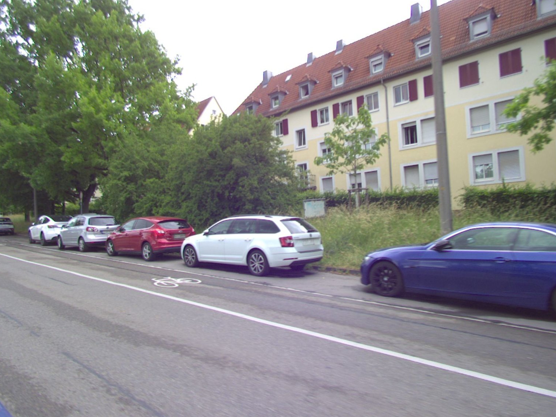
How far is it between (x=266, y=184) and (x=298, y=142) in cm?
1613

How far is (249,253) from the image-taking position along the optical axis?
9.09m

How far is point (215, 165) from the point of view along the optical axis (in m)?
15.5

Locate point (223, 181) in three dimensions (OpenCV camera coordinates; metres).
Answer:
(-2.30, -1.10, 15.27)

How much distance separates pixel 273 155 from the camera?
16.8m

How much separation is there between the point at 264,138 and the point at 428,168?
12495 mm

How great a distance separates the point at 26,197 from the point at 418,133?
37.1 m

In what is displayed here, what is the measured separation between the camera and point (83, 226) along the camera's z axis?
51.6 feet

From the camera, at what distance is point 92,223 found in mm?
15607

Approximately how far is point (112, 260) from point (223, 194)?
6.78m

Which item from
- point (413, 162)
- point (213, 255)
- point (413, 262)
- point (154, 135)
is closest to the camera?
point (413, 262)

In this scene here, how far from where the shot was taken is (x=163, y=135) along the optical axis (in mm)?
21626

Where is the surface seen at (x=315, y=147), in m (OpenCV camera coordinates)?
(2.98, -4.76, 29.47)

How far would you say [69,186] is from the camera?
34.5 m

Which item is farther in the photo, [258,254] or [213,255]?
[213,255]

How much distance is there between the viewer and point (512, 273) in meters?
5.31

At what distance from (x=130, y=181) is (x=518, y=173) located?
21649 mm

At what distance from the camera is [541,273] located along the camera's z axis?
201 inches

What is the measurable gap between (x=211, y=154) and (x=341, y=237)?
734 centimetres

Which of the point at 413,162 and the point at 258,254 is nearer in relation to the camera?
the point at 258,254

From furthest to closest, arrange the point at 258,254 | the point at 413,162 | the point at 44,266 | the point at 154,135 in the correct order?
the point at 413,162
the point at 154,135
the point at 44,266
the point at 258,254

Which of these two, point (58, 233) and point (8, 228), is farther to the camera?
point (8, 228)

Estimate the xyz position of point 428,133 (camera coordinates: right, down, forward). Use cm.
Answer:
(969, -470, 2374)
